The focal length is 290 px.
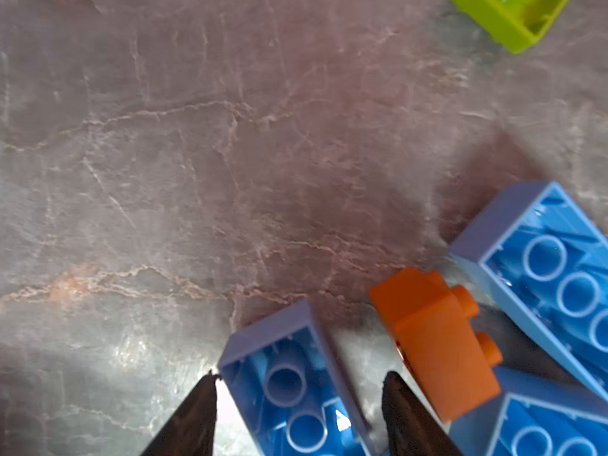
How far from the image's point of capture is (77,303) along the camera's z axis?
110 mm

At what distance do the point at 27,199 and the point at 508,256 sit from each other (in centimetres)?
16.8

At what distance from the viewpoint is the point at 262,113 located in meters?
0.105

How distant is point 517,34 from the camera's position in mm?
93

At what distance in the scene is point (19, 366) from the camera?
112mm

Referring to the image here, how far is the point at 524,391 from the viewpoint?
99mm

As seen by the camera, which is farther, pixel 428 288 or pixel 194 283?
pixel 194 283

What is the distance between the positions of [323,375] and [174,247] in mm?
69

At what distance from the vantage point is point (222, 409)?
116 millimetres

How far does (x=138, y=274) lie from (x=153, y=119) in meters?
0.053

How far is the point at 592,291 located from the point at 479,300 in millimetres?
32

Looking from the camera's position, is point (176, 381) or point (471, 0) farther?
point (176, 381)

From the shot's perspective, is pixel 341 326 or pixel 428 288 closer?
pixel 428 288

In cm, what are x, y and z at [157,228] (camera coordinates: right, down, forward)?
(-5.4, 0.0, 10.8)

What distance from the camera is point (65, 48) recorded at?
10.0cm

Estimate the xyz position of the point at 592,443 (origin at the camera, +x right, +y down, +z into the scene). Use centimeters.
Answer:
(10.0, 7.0, 10.4)

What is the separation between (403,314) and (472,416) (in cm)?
5.4

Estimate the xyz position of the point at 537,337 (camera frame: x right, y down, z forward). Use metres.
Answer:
(0.079, 0.035, 0.102)

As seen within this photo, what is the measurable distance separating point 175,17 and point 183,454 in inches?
4.83

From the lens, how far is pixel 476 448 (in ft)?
0.333

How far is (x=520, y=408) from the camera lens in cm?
10.3
